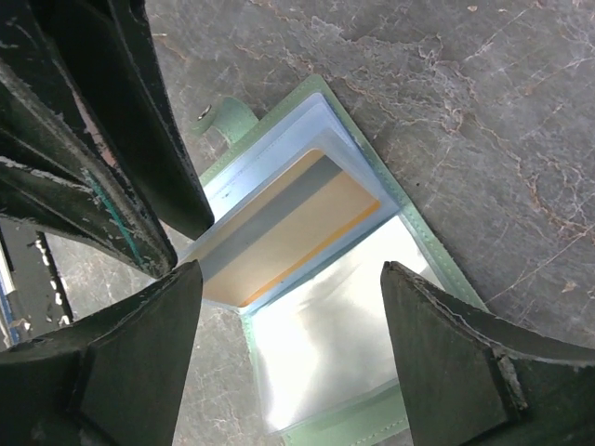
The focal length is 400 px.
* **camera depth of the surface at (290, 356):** 18 cm
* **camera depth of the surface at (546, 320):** 15 cm
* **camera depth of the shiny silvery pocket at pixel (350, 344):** 17 cm
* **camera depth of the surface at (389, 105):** 19 cm
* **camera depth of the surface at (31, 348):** 7 cm
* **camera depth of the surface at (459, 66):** 17 cm
